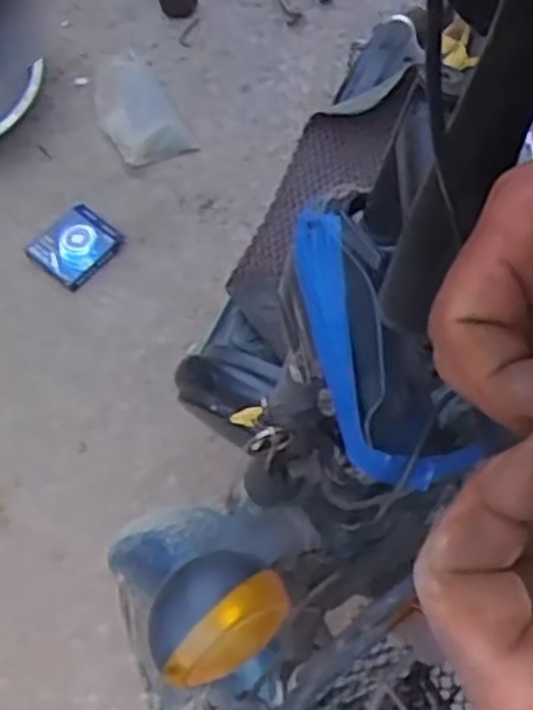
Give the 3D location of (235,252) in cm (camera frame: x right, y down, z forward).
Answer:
(-5.1, -16.8, 137.4)

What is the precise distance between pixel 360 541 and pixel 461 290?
0.862 ft

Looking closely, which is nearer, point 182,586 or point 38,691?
point 182,586

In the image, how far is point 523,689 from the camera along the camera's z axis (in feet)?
0.613

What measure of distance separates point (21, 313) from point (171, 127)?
0.406 m

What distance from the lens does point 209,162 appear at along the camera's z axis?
1.452 m

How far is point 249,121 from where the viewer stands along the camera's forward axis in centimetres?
148.4

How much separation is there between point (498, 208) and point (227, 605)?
0.270 meters

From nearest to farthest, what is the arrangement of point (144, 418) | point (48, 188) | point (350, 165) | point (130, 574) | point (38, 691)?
point (130, 574) → point (350, 165) → point (38, 691) → point (144, 418) → point (48, 188)

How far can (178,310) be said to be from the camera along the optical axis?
1.352m

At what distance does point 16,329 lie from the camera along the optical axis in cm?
134.7

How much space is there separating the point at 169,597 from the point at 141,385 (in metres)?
0.846

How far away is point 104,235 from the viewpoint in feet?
4.481

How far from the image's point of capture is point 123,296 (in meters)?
1.361

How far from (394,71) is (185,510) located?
0.525 m

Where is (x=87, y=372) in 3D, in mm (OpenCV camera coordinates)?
(-278, 25, 1330)

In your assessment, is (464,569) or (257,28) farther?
(257,28)

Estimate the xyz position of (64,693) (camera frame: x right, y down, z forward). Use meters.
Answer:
(-0.260, 0.437, 1.134)

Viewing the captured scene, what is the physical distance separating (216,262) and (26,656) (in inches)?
25.02

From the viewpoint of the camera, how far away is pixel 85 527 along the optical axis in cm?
121.2

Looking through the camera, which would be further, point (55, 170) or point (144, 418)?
point (55, 170)

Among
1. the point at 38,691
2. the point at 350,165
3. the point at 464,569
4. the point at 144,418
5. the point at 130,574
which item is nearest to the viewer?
the point at 464,569

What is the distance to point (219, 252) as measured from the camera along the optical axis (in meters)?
1.376
